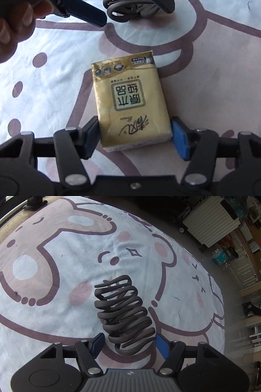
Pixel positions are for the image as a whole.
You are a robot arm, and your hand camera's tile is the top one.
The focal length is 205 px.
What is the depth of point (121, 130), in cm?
12.9
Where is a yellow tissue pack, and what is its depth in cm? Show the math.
Position in the image: (130, 102)
Edges: (120, 57), (138, 146)
Size in pixels = sqrt((138 - 120)^2 + (146 - 57)^2) = 91 px
Physical size: about 6.5 cm
Depth = focal length * physical size / size in pixels = 205 * 6.5 / 91 = 14.6 cm
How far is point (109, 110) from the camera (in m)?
0.135
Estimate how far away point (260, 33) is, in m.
0.196
